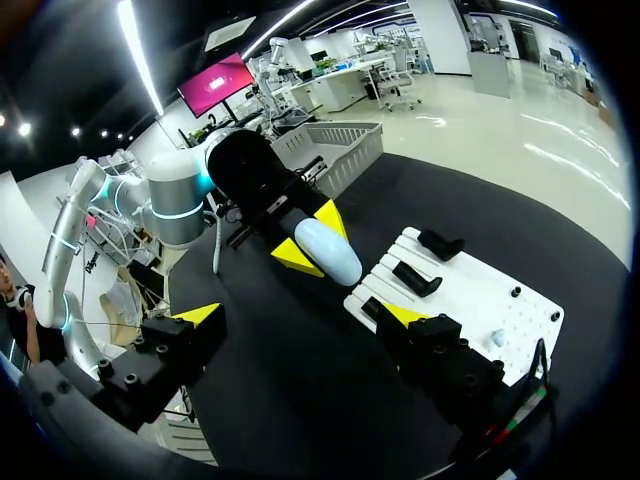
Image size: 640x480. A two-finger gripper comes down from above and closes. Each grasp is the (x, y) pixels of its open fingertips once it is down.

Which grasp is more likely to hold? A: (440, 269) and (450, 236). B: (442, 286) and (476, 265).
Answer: A

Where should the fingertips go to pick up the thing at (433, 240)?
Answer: [[412, 243], [467, 257]]

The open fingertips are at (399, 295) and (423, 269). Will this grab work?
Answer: Yes

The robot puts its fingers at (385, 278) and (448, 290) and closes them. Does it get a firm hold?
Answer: Yes

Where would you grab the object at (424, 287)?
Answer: [[406, 296], [424, 271]]

